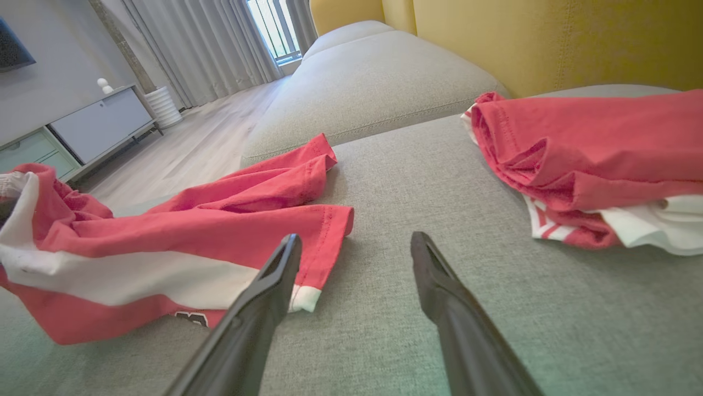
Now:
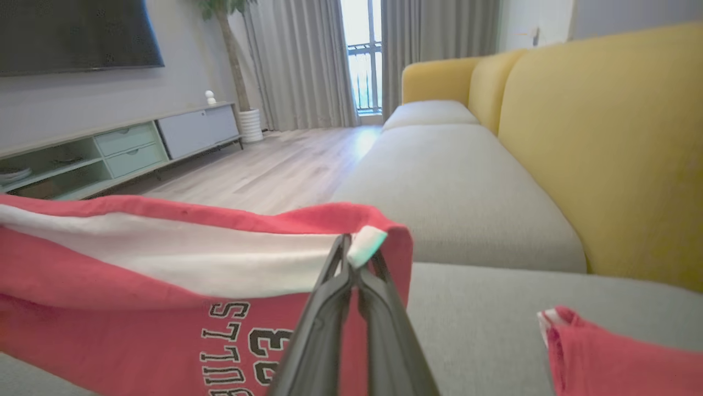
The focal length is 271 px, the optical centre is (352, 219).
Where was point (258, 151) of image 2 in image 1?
[180, 132]
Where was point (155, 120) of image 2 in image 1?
[46, 125]
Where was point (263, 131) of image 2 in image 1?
[180, 110]
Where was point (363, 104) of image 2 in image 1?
[280, 52]
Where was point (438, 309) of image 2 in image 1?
[366, 157]
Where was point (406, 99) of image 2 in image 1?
[321, 31]
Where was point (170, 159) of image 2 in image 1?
[82, 165]
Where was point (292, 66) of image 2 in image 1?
[187, 28]
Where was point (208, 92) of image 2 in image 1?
[101, 80]
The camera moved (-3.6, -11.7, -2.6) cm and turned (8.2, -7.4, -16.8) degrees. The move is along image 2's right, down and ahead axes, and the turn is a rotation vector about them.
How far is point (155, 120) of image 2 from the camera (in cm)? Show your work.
Match in image 1: (46, 125)
Lens distortion: too large to triangulate
Depth by eye ≈ 196.8 cm
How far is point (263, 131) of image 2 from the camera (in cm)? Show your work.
Match in image 1: (180, 110)
Lens distortion: small
Corrected for the turn = (180, 110) rotated by (-8.2, 7.4, 16.8) degrees = (261, 123)
Shift in y = 123 − 131 = -8 px, too small to triangulate
Depth by eye ≈ 386.0 cm
